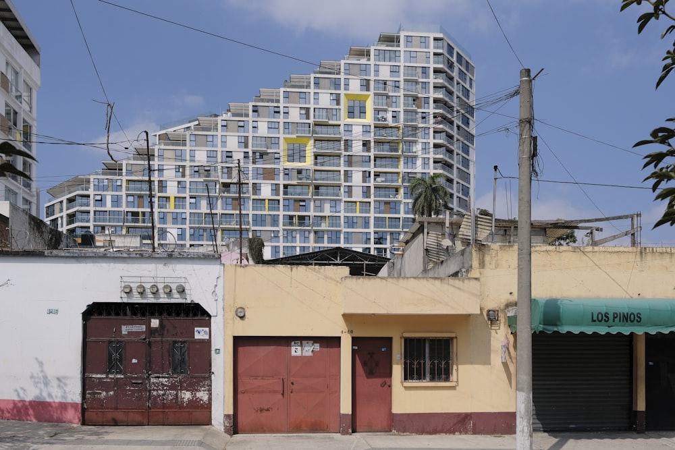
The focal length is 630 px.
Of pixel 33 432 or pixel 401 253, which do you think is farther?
pixel 401 253

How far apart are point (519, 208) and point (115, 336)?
8966mm

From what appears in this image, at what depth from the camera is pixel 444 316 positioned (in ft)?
47.4

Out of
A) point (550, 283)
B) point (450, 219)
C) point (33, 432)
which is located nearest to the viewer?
point (33, 432)

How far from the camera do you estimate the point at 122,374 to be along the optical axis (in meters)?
13.8

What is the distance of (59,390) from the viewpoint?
531 inches

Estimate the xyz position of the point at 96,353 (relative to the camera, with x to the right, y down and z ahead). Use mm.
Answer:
(-5251, 2805, 13797)

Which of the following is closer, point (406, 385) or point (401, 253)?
point (406, 385)

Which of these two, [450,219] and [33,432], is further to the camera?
[450,219]

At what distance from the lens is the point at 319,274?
14.3m

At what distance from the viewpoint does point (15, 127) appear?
44281 mm

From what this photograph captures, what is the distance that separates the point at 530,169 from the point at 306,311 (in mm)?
5697

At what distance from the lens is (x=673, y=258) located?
15.1m

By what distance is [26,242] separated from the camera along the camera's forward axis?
63.8ft

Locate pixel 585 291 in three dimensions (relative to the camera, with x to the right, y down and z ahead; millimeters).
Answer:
(5773, 1540, 14758)

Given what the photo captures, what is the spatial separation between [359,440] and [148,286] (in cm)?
566

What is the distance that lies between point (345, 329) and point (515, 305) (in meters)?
3.94

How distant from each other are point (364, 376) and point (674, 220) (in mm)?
10119

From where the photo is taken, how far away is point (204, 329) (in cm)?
1402

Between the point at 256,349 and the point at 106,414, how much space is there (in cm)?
346

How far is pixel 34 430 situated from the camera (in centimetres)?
1253

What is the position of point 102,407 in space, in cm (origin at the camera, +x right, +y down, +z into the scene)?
(-505, 393, 1366)

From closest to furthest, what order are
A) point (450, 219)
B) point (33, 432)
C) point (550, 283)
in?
point (33, 432) < point (550, 283) < point (450, 219)
